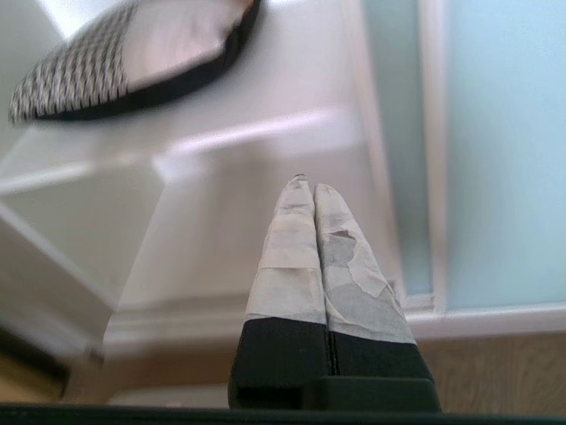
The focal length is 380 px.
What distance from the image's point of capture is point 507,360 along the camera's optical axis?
0.74m

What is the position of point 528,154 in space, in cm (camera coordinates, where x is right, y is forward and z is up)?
(28.7, 44.7, 6.8)

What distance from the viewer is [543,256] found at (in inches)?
23.39

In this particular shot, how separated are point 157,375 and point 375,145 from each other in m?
0.76

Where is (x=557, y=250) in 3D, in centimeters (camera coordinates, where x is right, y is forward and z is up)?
(41.8, 58.2, -5.8)

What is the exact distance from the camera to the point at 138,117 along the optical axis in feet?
2.19

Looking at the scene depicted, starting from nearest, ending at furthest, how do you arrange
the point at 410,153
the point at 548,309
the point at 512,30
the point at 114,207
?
the point at 512,30, the point at 410,153, the point at 548,309, the point at 114,207

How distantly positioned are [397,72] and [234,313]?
0.66 m

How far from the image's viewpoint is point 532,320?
73.4 cm

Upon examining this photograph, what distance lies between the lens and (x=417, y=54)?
387 millimetres

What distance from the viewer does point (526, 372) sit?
717 millimetres

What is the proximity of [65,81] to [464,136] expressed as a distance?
60.6 cm

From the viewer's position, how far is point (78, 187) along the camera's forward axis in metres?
0.88

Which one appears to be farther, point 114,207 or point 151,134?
point 114,207

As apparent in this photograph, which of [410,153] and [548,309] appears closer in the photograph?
[410,153]

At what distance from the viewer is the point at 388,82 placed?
0.42m

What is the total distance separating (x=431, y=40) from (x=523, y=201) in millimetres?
275

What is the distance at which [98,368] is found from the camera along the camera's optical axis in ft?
3.16

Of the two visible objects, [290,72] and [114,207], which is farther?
[114,207]

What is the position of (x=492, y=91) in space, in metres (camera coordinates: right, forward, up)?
(0.213, 0.388, 0.122)

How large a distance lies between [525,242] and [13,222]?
918mm

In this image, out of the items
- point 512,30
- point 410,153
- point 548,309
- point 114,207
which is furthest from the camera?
point 114,207

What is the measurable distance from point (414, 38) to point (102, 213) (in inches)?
32.87
